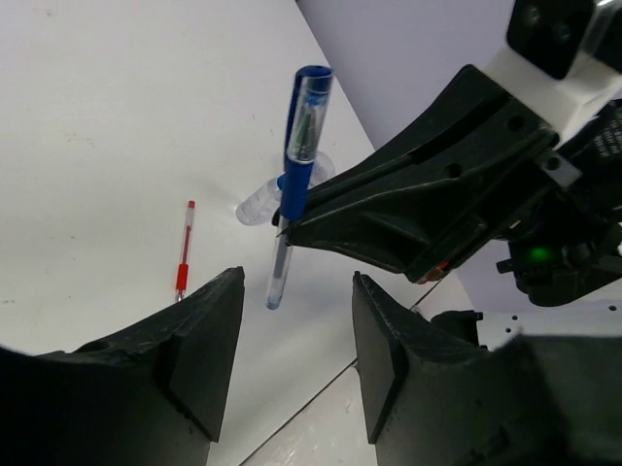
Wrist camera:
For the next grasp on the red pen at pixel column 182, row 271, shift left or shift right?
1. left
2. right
1
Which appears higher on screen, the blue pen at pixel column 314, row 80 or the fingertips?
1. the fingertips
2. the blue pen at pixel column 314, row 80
2
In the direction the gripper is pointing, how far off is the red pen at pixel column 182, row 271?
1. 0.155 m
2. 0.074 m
1
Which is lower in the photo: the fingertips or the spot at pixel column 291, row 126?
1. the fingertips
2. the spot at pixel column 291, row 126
1
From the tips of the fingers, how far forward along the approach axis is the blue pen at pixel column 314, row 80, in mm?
26 mm
